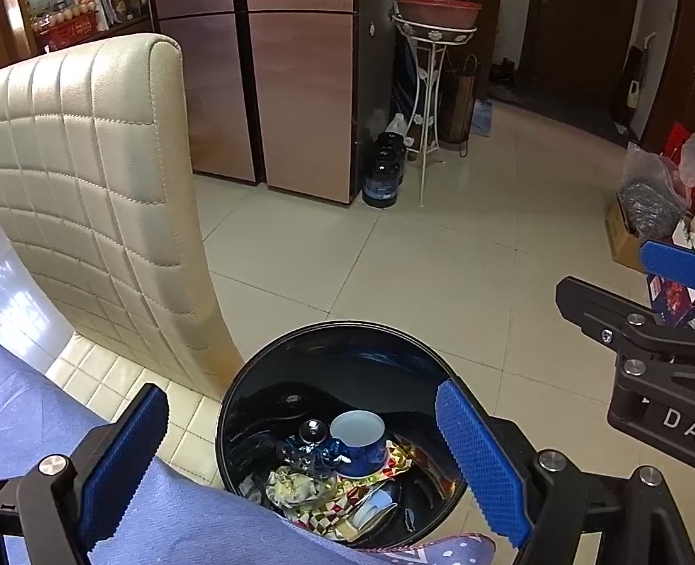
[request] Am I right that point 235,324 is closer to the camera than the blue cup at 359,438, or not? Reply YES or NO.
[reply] NO
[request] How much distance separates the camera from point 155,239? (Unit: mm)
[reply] 291 mm
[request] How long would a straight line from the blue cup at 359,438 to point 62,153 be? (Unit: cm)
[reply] 45.9 cm
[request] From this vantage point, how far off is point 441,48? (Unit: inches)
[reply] 53.3 in
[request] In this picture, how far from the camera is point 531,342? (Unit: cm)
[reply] 120.1 cm
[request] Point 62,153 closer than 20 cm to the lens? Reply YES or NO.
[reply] NO
